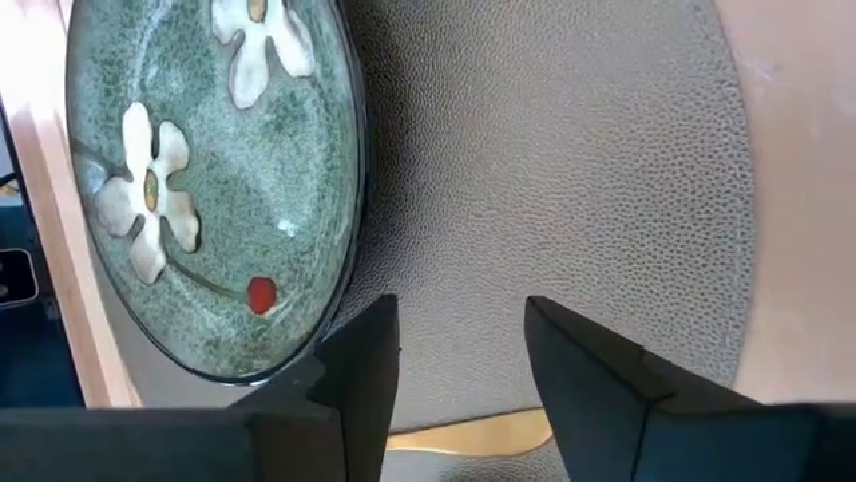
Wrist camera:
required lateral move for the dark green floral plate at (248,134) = left
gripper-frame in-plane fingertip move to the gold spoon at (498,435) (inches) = 0.6 to the right; 2.6 down
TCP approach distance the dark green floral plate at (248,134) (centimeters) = 9.6
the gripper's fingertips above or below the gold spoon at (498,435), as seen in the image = above
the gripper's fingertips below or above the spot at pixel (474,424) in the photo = above
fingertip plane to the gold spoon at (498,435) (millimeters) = 27
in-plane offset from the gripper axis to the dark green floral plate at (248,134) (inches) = 3.5 to the left; 1.3 up
